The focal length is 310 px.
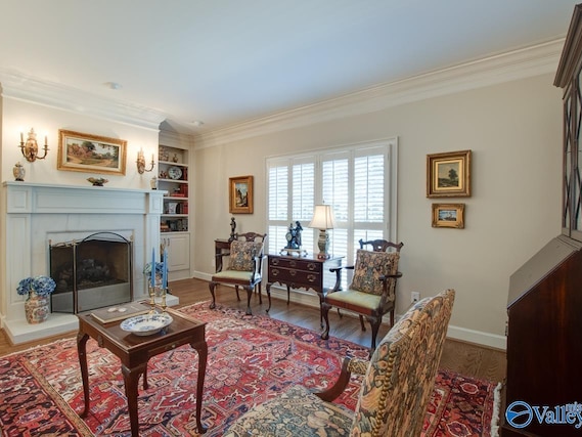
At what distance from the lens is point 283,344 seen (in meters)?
3.17

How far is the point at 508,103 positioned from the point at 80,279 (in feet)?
17.4

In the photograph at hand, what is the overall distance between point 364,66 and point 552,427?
317 centimetres

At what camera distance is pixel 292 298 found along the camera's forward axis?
4.72 metres

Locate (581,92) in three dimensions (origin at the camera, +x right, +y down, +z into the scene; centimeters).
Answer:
(164, -71, 183)

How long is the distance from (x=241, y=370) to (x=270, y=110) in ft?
11.6

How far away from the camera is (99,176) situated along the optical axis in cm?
417

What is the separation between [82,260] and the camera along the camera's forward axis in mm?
4018

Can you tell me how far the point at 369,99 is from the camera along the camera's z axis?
3.93 metres

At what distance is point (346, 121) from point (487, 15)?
1.91 metres

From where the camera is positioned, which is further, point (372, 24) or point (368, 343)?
point (368, 343)

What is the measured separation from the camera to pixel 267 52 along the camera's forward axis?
2.96m

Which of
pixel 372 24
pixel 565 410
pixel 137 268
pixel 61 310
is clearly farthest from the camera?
pixel 137 268

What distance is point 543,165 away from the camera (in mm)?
2932

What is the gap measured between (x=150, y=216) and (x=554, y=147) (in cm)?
481

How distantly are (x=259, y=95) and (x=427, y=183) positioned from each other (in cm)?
233

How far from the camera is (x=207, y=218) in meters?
5.97

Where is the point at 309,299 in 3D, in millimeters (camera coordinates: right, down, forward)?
(260, 1172, 4531)

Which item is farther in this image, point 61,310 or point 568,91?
point 61,310

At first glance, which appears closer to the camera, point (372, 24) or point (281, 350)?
point (372, 24)

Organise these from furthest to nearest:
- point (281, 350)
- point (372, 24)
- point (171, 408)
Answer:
1. point (281, 350)
2. point (372, 24)
3. point (171, 408)

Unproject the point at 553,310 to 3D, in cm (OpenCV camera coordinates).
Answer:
(142, 50, 175)

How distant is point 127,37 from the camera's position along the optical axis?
2651 mm
